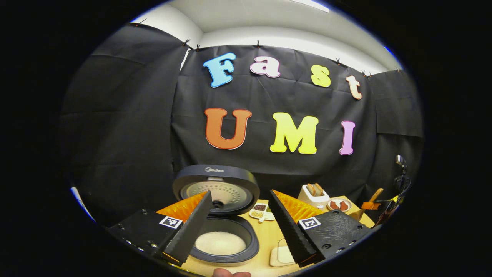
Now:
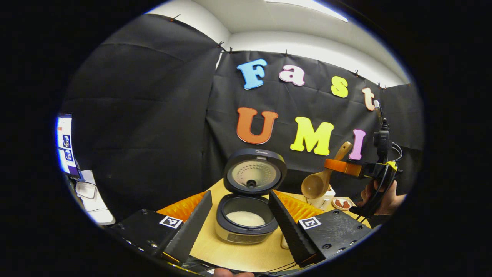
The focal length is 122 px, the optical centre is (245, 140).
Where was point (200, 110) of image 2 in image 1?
[164, 117]
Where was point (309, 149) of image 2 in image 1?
[292, 149]
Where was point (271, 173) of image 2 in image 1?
[239, 192]
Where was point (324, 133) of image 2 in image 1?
[308, 129]
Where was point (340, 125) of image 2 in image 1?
[326, 117]
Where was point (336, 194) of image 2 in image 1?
[330, 196]
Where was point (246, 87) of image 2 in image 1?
[213, 85]
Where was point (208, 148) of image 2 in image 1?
[179, 158]
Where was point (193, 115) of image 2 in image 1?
[156, 123]
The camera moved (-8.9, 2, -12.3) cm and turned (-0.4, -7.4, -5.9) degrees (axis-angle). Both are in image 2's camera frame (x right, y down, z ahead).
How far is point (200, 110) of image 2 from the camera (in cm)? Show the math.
Same point in image 1: (164, 117)
Lens distortion: too large to triangulate
Depth by eye: about 87.7 cm
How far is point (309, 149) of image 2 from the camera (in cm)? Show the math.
Same point in image 1: (292, 149)
Lens distortion: too large to triangulate
Depth by eye: about 87.8 cm
